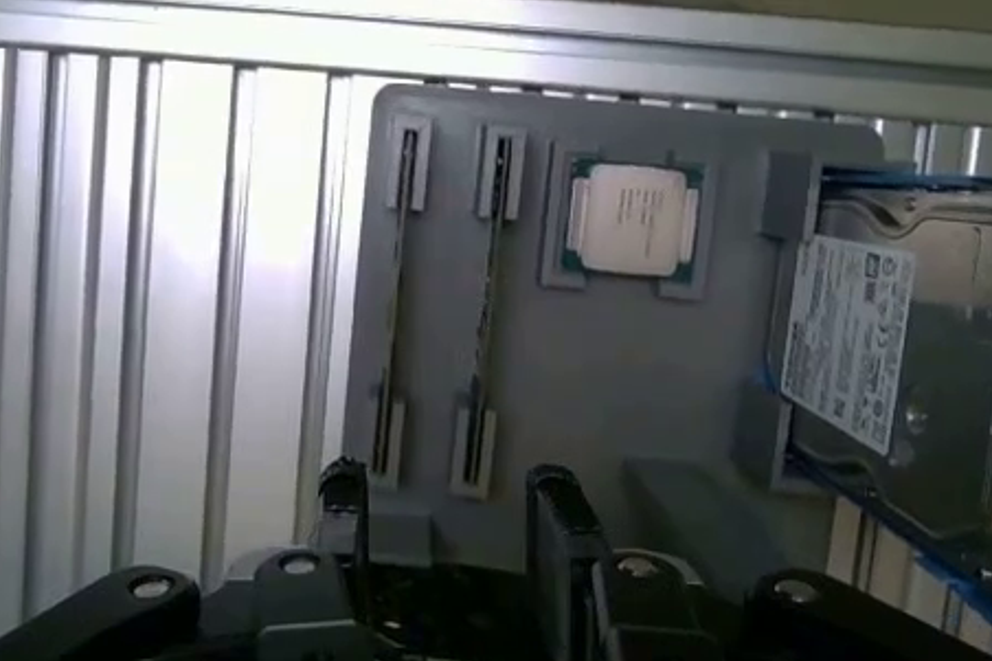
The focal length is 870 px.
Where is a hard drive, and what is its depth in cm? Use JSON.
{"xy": [898, 356], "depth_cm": 25.4}
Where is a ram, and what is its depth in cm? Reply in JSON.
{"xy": [486, 301], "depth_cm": 34.6}
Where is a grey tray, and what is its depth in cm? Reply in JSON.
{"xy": [701, 400], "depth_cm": 35.3}
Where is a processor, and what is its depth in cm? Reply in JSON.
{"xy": [630, 220], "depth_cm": 33.4}
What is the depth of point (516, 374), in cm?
35.3
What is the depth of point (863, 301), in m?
0.276
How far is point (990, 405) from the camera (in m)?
0.214
